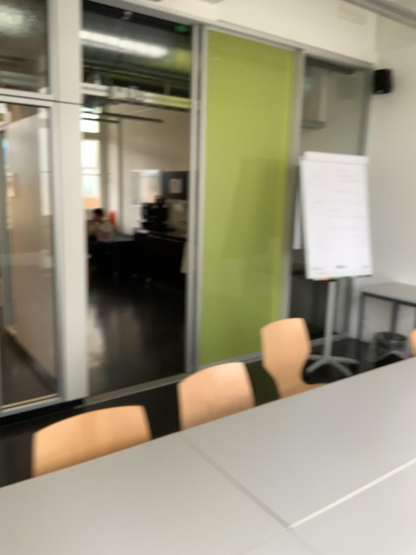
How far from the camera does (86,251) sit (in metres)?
3.38

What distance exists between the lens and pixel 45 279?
13.9ft

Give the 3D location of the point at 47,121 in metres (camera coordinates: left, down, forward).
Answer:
(1.24, -1.17, 3.63)

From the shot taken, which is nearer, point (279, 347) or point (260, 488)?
point (260, 488)

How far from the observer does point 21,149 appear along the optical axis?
14.1 feet

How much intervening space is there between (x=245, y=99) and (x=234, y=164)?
0.55 meters

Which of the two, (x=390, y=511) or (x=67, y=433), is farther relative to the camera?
(x=67, y=433)

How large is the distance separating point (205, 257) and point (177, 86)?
1.67 metres

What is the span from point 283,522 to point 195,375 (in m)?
0.85

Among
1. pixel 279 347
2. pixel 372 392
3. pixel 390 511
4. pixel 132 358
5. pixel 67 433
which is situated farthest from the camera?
pixel 132 358

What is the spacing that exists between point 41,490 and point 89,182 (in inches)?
89.0

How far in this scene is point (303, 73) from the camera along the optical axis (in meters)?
4.76

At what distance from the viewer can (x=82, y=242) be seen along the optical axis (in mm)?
3340

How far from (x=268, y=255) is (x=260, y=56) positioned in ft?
5.74

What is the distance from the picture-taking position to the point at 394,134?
4.78m

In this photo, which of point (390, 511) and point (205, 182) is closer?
point (390, 511)

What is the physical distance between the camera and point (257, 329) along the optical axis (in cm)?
450

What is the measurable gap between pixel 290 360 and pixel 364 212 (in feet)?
6.44

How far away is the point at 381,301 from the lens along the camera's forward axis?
4.54m

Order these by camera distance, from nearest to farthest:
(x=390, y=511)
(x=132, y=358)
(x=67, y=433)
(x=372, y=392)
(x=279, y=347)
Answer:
(x=390, y=511)
(x=67, y=433)
(x=372, y=392)
(x=279, y=347)
(x=132, y=358)

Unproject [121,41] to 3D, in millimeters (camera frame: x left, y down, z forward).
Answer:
(639, -1714, 3477)

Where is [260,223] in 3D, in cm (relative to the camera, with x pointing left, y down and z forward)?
(-49, -44, 430)

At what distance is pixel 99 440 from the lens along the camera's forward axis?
1671 millimetres
